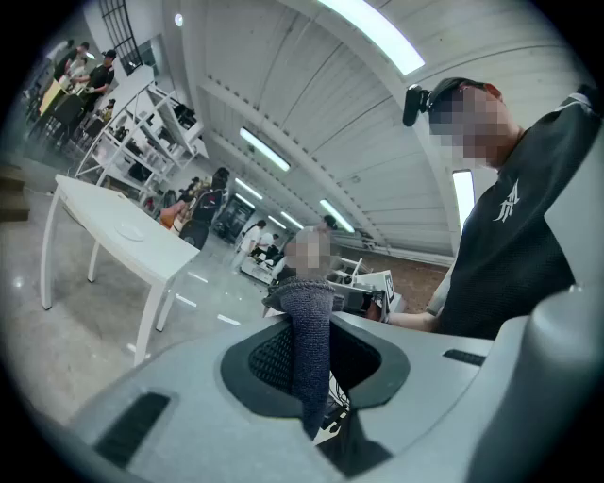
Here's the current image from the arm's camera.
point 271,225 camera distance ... 575 cm
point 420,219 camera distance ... 242 cm
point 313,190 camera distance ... 387 cm
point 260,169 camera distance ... 415 cm
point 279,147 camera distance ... 285 cm
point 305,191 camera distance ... 418 cm
